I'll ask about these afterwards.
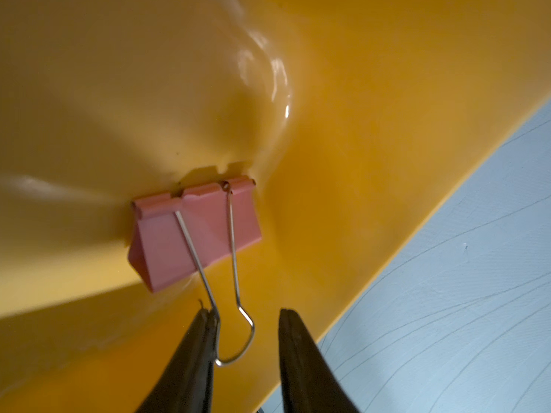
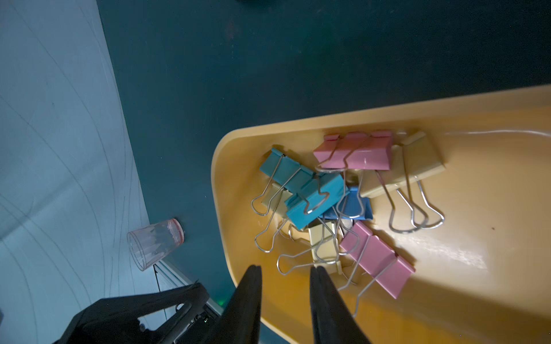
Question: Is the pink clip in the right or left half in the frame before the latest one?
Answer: left

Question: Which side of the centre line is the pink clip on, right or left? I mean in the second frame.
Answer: right

